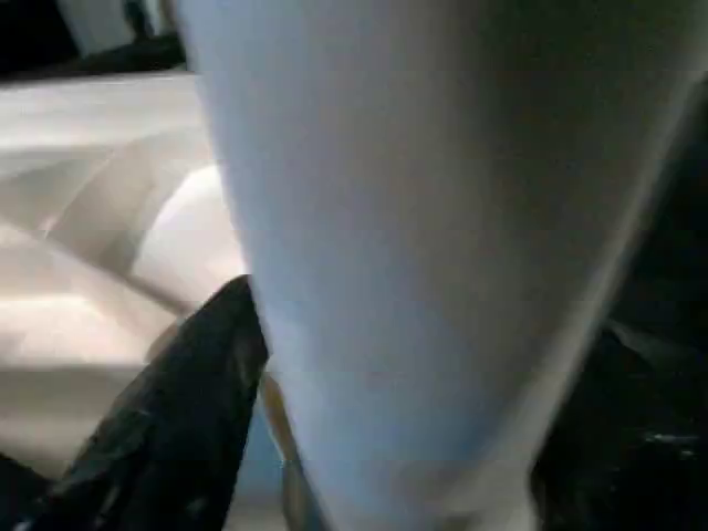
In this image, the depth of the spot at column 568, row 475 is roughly 6 cm.
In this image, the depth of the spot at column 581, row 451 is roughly 6 cm.
